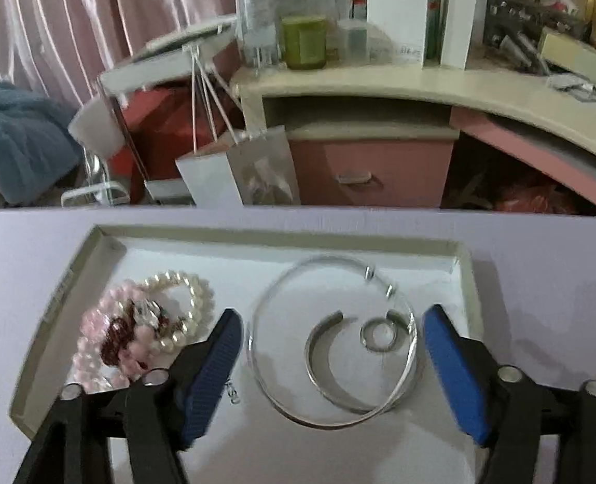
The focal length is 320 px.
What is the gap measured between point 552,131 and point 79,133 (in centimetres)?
78.0

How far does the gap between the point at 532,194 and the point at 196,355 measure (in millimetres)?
849

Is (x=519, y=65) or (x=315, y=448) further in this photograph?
(x=519, y=65)

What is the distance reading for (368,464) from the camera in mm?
132

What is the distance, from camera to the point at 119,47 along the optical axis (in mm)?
685

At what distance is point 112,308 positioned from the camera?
20.5 centimetres

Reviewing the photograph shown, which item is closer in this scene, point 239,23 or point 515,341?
point 515,341

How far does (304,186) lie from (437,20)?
0.41m

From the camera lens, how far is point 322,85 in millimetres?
455

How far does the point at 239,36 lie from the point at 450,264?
1.683ft

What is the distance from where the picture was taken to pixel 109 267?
0.796ft

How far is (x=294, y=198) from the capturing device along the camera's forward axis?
609 mm

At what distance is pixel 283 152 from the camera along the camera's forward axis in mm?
535

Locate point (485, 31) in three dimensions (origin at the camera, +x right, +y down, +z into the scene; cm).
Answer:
(41.5, -48.2, 51.9)

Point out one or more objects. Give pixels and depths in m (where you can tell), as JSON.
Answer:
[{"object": "large silver hoop", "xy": [334, 419]}, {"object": "pearl bracelet", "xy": [189, 292]}, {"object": "small ring", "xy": [378, 336]}, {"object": "pink bead bracelet", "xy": [93, 349]}, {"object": "cluttered cream desk", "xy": [438, 84], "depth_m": 0.434}, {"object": "dark red bead bracelet", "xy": [119, 341]}]

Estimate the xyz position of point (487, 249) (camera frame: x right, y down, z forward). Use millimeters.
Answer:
(138, 7, 206)

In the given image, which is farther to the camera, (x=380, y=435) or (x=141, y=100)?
(x=141, y=100)

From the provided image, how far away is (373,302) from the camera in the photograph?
19.2 cm
